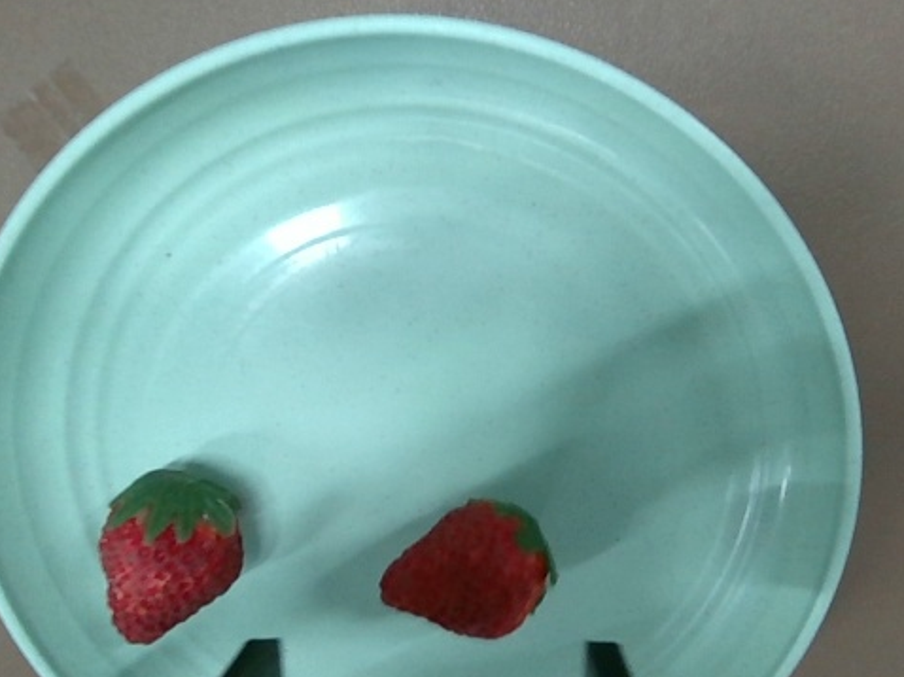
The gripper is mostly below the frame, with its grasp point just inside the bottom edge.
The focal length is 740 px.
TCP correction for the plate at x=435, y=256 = Right 0.1 cm and up 9.3 cm
